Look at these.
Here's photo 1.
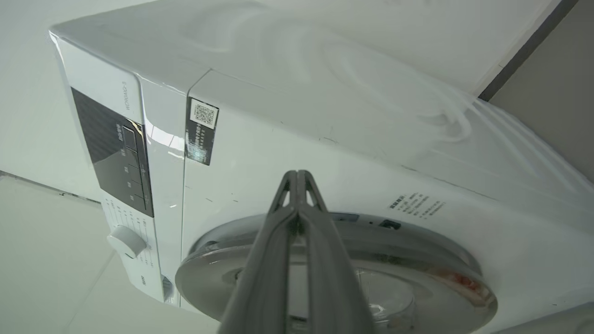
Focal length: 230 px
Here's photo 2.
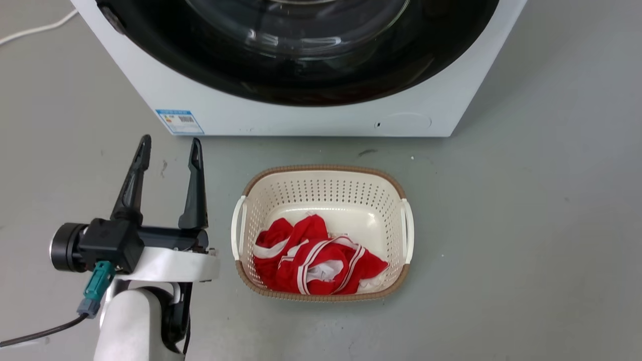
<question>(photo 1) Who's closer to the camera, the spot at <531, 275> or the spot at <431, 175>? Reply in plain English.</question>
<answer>The spot at <431, 175> is in front.</answer>
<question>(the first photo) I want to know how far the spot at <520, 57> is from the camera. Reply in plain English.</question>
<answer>I'd say 642 millimetres.</answer>
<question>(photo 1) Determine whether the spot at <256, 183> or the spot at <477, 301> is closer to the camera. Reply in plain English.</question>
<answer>The spot at <256, 183> is closer.</answer>
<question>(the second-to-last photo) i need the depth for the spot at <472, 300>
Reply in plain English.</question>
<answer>The camera is 281 millimetres from the spot at <472, 300>.</answer>
